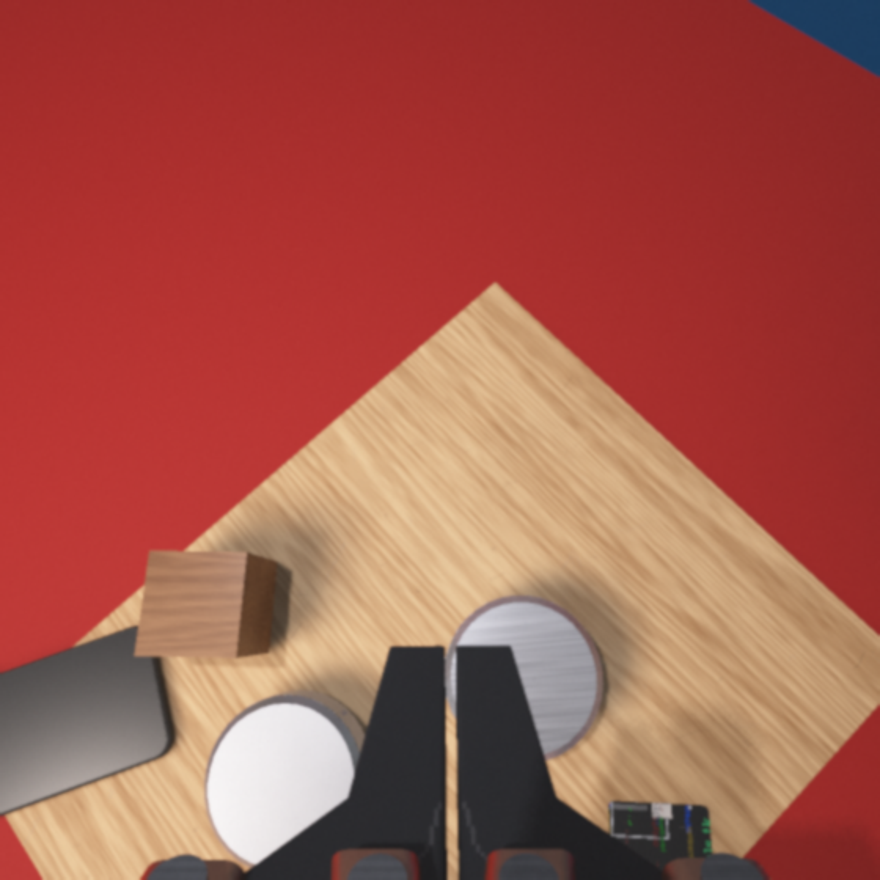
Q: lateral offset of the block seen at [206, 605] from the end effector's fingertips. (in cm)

12.8 to the left

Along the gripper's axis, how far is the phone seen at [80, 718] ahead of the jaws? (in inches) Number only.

9.3

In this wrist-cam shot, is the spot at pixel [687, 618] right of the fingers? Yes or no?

yes

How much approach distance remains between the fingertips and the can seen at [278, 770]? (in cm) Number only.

19.6

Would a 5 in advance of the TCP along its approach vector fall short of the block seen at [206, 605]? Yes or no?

yes

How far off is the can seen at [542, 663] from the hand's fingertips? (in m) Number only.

0.274

